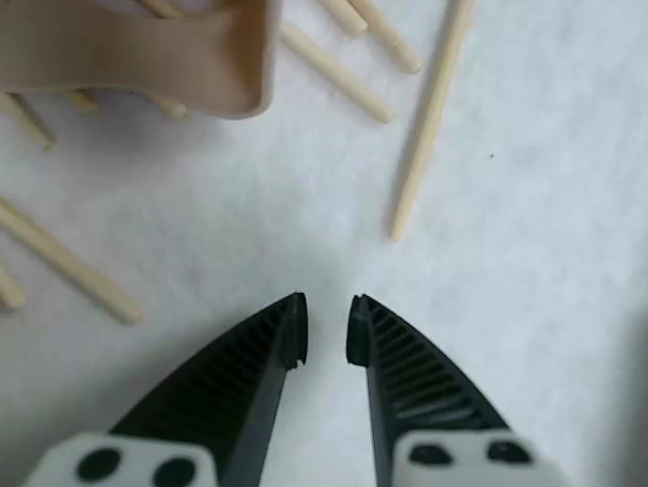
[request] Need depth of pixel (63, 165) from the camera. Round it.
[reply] Approximately 13 cm.
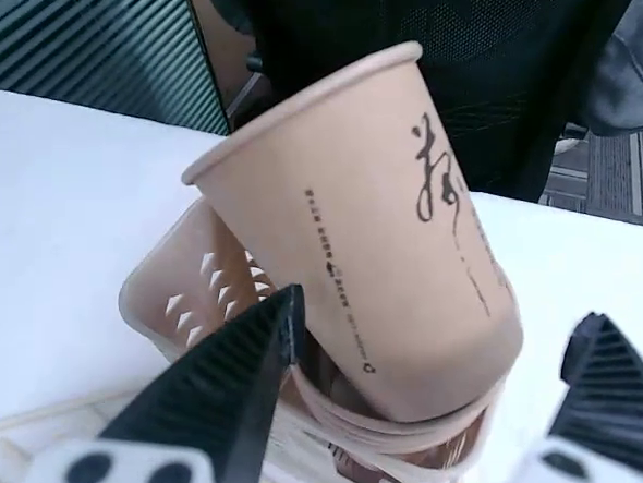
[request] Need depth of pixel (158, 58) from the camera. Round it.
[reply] Approximately 103 cm.
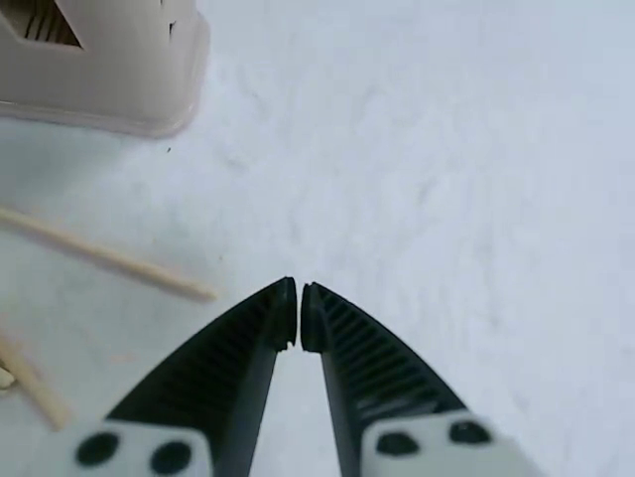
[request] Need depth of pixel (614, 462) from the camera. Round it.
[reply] Approximately 20 cm.
